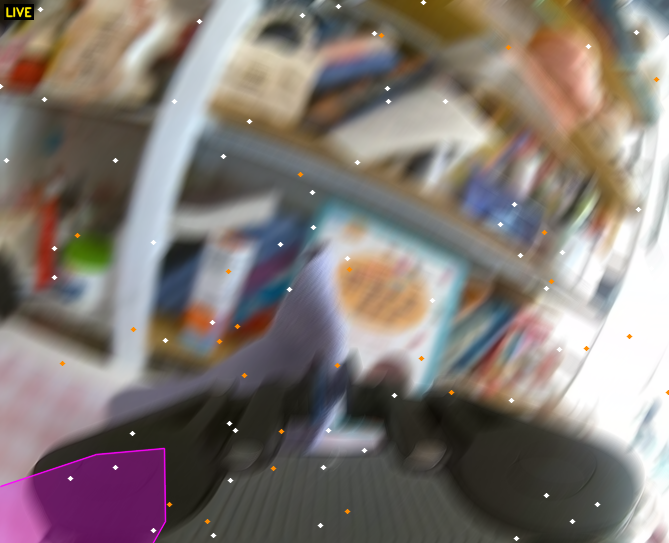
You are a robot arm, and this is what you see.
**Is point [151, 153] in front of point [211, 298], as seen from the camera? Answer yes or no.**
Yes

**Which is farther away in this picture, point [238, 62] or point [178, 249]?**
Looks like point [178, 249].

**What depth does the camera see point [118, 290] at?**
About 11.2 inches.

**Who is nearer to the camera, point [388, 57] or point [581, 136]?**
Closer: point [388, 57]

